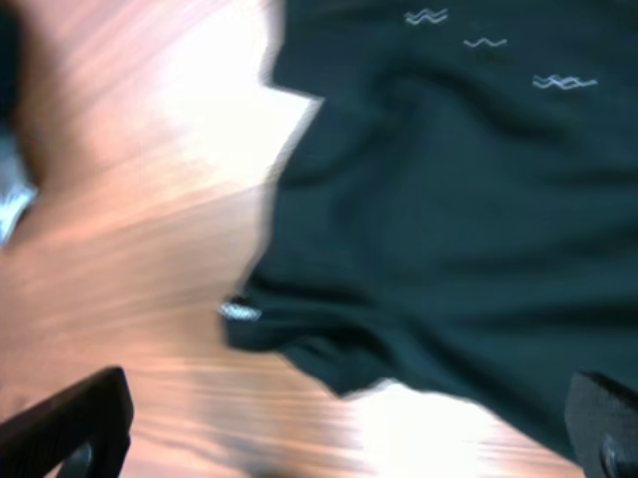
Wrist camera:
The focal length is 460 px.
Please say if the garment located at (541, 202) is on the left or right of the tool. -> Right.
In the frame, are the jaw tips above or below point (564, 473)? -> Above.
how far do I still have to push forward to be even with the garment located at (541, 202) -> 5.8 in.
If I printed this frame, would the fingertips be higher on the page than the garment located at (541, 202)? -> No.
